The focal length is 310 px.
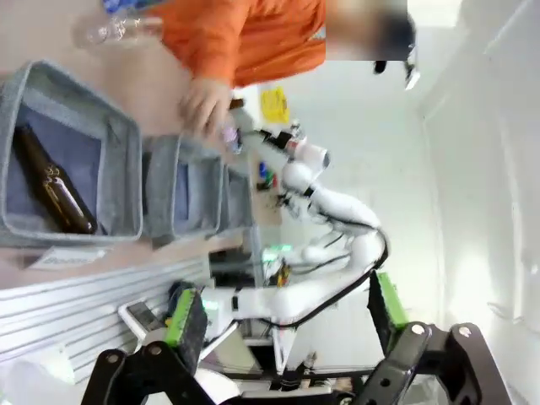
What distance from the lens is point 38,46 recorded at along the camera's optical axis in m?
0.332

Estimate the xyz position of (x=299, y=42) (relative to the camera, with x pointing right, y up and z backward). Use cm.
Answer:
(9.4, 55.7, -92.6)

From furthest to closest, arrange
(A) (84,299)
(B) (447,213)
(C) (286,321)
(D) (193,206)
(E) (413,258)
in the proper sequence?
1. (E) (413,258)
2. (B) (447,213)
3. (C) (286,321)
4. (D) (193,206)
5. (A) (84,299)

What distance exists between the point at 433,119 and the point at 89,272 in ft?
12.036

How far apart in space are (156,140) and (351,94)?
3.199 m

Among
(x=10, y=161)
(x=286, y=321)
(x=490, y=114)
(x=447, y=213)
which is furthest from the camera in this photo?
(x=447, y=213)

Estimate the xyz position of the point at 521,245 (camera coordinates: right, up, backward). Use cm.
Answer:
(181.1, -27.1, -167.5)

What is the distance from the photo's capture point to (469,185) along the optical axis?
2.489 metres

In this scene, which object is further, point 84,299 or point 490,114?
point 490,114

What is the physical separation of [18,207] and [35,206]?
0.031 m

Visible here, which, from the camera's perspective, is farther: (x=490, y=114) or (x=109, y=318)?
(x=490, y=114)

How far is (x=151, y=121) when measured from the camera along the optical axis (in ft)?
2.253

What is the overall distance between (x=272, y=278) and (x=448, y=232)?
214.5 centimetres

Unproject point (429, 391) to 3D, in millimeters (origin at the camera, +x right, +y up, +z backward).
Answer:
(1973, -2302, -2967)

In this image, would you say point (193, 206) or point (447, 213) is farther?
point (447, 213)

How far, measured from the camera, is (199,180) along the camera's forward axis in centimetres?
85.1

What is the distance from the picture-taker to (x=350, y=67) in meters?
2.769

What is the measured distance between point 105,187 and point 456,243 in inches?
129.11

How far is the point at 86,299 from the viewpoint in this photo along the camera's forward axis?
0.572m

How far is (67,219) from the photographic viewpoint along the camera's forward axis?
37.3cm

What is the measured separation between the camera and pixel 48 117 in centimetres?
36.8

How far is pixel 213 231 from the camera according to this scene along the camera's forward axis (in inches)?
31.77

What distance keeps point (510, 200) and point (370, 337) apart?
2366mm
